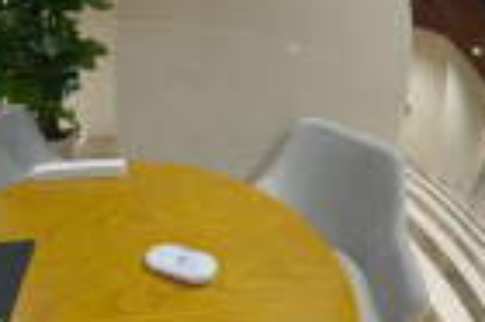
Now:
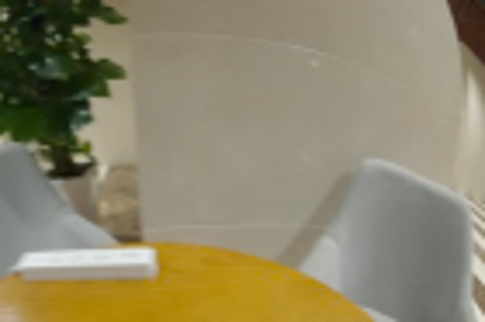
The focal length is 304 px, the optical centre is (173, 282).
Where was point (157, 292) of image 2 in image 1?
[126, 184]
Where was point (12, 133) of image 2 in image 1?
[9, 98]
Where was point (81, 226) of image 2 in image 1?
hidden
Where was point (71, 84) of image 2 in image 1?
[61, 59]
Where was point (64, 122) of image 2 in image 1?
[56, 89]
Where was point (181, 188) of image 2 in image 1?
[149, 138]
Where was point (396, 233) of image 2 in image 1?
[329, 175]
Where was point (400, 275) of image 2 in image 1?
[334, 210]
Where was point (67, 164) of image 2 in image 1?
[54, 128]
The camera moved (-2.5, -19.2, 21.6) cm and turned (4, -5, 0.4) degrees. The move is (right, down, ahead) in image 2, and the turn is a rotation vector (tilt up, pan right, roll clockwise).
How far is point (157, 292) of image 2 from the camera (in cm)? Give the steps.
In image 1: (126, 184)
Lens distortion: too large to triangulate
Depth ≈ 46.5 cm
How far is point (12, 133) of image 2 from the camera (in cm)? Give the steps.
In image 1: (9, 98)
Lens distortion: too large to triangulate
Depth ≈ 104.8 cm
